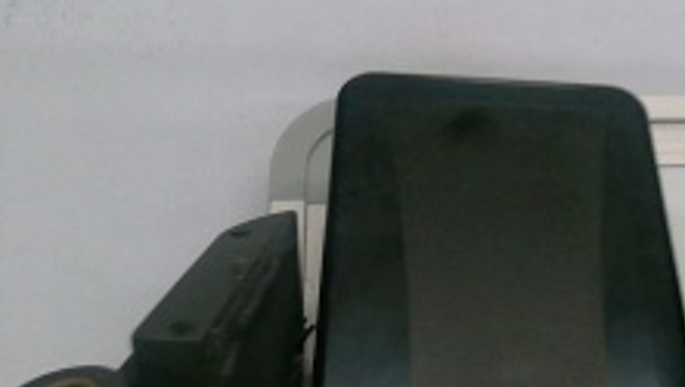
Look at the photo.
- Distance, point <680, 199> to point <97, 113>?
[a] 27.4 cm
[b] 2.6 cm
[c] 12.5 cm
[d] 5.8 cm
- [c] 12.5 cm
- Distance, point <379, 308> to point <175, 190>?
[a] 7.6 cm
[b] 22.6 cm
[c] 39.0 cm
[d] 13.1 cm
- [a] 7.6 cm
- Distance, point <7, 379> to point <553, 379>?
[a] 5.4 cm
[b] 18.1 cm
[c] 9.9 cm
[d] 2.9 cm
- [c] 9.9 cm
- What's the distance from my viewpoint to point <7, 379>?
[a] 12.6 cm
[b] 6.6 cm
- [a] 12.6 cm
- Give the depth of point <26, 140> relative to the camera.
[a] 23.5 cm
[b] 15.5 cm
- [b] 15.5 cm
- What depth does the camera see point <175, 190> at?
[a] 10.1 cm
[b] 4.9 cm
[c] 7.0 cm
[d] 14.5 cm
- [d] 14.5 cm
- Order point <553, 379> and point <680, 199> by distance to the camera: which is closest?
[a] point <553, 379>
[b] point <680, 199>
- [a] point <553, 379>
